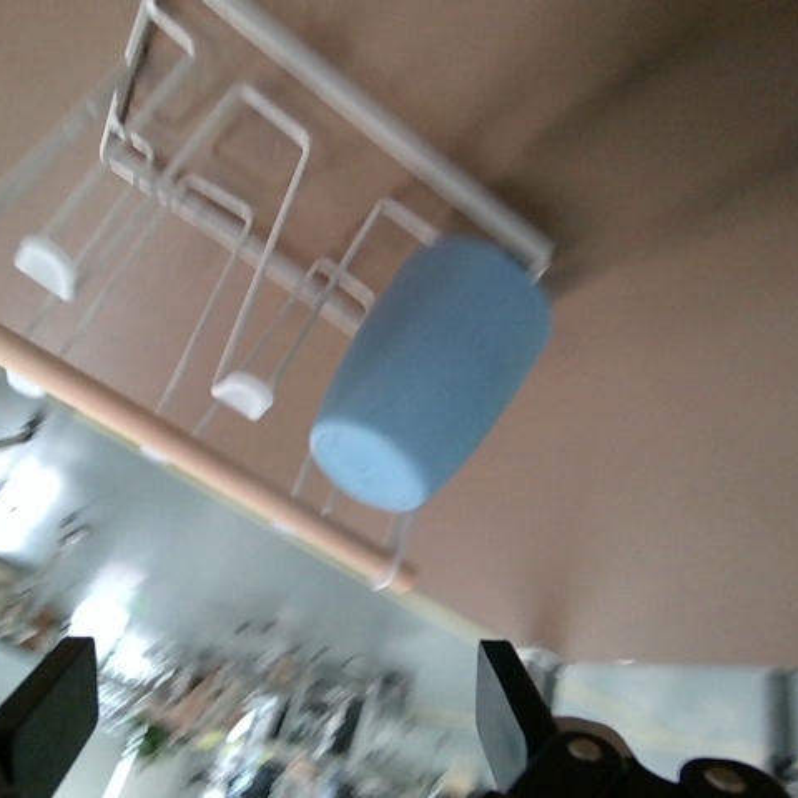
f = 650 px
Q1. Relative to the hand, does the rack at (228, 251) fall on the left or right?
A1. left

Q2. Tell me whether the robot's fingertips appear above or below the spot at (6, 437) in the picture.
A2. below

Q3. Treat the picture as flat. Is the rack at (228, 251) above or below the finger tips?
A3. above

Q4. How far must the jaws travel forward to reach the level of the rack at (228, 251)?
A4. ~26.0 cm

